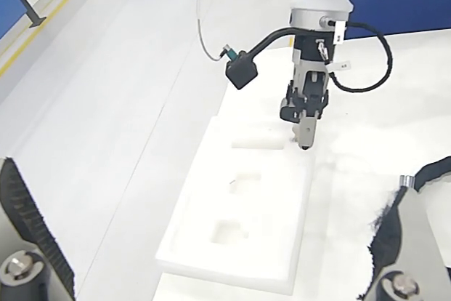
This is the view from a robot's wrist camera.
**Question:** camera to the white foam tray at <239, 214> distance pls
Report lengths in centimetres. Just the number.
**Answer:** 53.3

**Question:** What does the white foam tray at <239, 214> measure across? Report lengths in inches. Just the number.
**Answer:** 8.0

